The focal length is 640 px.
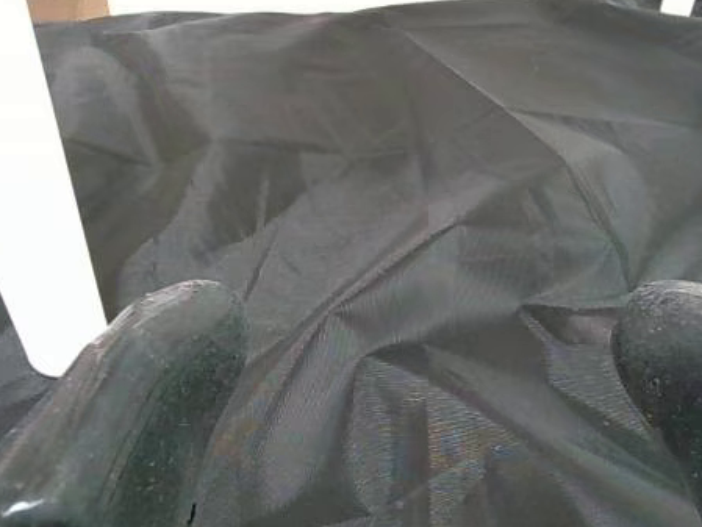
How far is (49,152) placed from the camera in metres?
0.17

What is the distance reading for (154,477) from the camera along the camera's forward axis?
6.8 cm

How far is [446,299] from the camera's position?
0.20 m

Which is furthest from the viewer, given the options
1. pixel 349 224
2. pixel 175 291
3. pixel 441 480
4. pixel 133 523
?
pixel 349 224

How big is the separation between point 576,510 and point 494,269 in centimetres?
8.2

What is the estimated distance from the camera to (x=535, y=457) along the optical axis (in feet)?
0.54

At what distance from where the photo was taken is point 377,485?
163 mm

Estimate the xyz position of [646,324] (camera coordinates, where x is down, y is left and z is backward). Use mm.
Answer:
(9, -44, -91)

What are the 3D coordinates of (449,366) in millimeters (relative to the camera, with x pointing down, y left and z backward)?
(30, -29, -184)

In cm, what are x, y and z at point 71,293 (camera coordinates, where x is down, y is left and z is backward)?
(0.8, 7.5, -17.5)

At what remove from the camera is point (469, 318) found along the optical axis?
0.20m

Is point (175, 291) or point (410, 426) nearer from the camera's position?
point (175, 291)

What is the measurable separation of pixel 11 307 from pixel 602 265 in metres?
0.18

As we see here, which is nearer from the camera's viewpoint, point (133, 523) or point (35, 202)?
point (133, 523)

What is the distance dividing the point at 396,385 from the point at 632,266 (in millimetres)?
92

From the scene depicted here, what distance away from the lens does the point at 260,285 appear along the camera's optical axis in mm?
207

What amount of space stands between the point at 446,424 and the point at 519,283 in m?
0.06

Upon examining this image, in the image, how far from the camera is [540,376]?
0.18m

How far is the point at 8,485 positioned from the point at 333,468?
0.12 m

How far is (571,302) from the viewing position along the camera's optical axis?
19.9cm

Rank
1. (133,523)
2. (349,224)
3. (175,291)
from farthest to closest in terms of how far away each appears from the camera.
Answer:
1. (349,224)
2. (175,291)
3. (133,523)

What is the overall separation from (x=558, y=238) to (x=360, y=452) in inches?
4.11

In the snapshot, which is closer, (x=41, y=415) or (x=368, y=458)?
(x=41, y=415)
